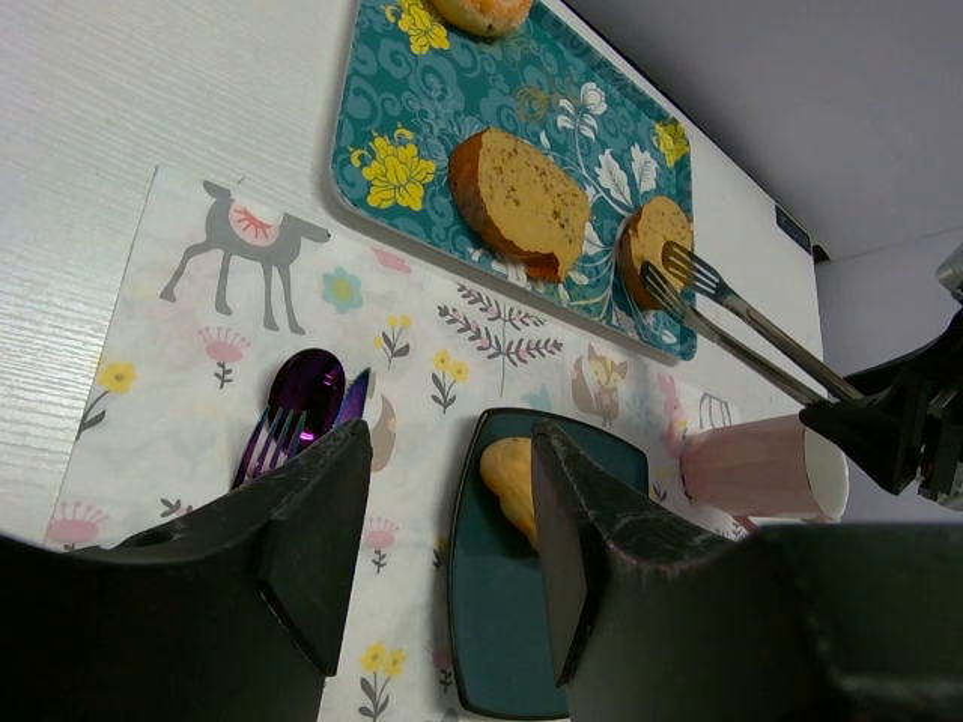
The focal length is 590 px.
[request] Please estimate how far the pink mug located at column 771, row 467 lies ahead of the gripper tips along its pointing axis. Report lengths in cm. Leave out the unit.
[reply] 14.5
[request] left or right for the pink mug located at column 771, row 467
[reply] right
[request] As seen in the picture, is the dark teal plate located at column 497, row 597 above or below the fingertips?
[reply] below
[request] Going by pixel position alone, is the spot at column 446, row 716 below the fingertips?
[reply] yes
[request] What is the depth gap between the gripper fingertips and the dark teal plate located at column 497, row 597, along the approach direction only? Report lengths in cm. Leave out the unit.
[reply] 3.2
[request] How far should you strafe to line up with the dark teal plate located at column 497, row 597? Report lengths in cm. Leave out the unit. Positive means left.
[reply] -2.1
